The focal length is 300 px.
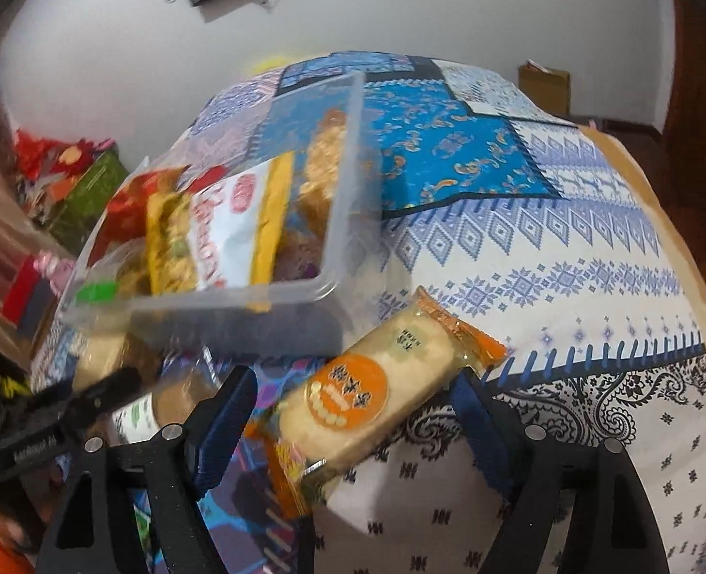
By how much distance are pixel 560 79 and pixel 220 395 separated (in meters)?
1.23

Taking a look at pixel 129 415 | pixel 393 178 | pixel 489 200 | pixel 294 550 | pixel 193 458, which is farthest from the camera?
pixel 393 178

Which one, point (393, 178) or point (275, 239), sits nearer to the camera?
point (275, 239)

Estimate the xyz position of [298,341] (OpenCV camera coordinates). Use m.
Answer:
(-0.024, 0.024, 0.127)

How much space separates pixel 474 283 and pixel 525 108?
277 millimetres

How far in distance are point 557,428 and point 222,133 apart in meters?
0.27

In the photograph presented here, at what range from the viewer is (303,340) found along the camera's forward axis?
4.93 inches

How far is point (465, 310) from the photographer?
0.13m

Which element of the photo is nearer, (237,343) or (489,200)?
(237,343)

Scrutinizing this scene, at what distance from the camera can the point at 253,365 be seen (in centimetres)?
14.9

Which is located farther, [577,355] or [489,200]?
[489,200]

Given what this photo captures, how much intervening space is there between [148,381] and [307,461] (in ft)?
0.46

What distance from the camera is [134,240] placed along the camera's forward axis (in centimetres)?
14.8

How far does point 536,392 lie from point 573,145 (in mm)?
223

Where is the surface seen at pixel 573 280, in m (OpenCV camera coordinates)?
(0.106, -0.004, 0.116)

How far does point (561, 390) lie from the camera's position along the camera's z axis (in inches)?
3.56

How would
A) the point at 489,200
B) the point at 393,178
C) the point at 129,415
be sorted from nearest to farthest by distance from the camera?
1. the point at 129,415
2. the point at 489,200
3. the point at 393,178

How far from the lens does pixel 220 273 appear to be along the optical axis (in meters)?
0.11

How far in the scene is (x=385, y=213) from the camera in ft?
0.60

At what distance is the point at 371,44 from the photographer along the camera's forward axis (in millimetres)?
897

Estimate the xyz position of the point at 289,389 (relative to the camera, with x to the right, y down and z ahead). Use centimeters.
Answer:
(-3.1, 4.9, 13.6)

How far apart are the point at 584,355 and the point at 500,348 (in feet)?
0.13

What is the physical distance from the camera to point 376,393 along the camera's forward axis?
0.10 metres
